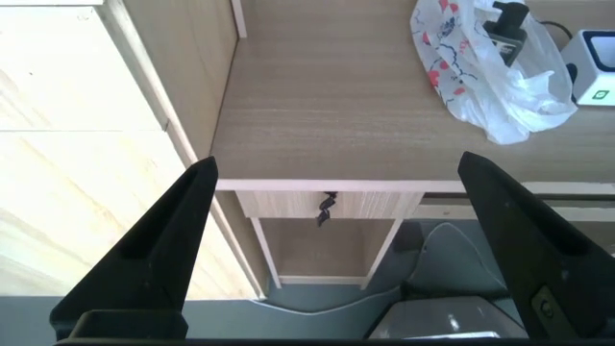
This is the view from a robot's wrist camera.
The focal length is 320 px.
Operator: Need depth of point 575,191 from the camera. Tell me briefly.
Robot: I'd estimate 0.44 m.
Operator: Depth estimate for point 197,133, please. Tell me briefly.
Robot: It's about 0.39 m away.
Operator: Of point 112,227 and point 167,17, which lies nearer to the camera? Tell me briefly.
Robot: The closer one is point 167,17.
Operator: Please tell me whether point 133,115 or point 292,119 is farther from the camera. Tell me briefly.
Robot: Point 292,119, by depth.
